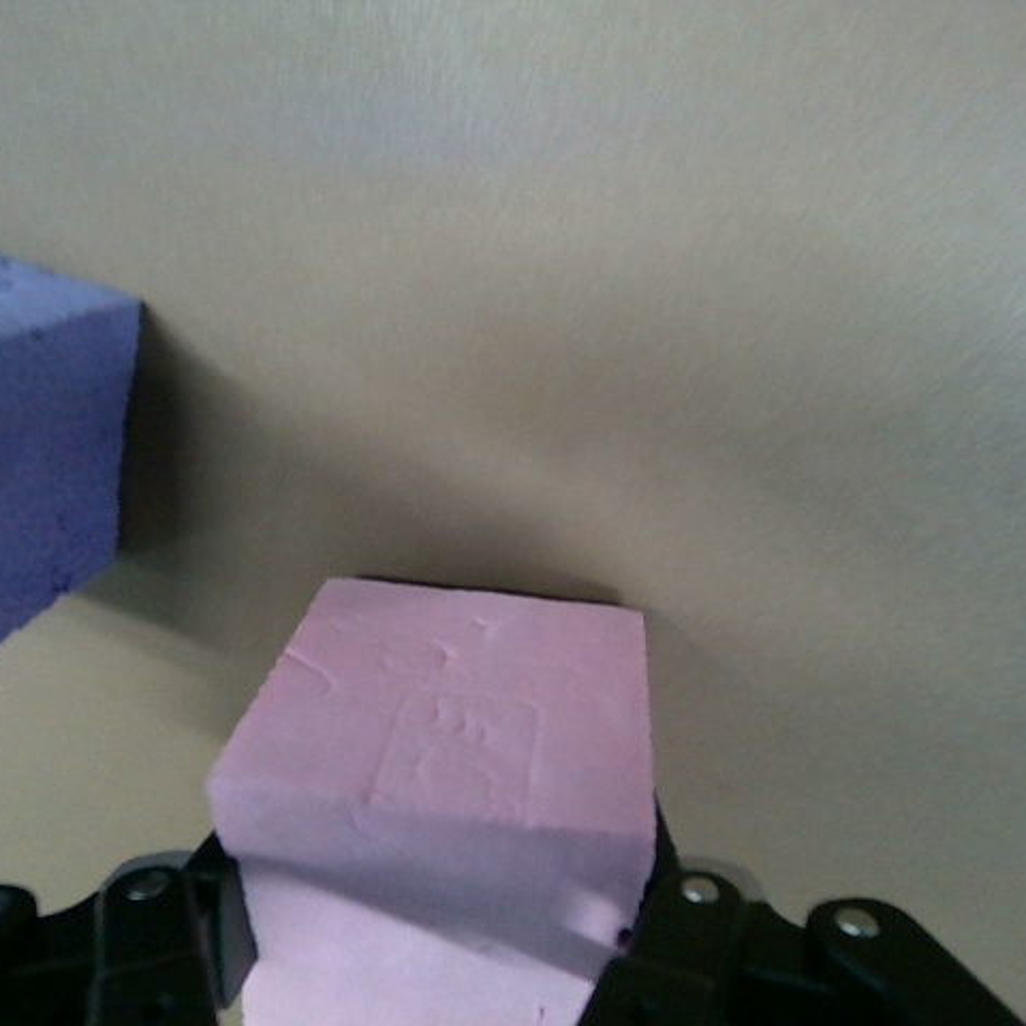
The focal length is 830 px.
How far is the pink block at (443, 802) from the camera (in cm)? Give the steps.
Real size: about 6.3 cm
Edges: (212, 802), (653, 802)
Size in pixels = 653 - 212 = 441 px
Depth = focal length * real size / size in pixels = 830 * 6.3 / 441 = 11.9 cm
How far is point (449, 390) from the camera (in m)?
0.15
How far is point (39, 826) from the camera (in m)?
0.22
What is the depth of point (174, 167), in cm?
14.6
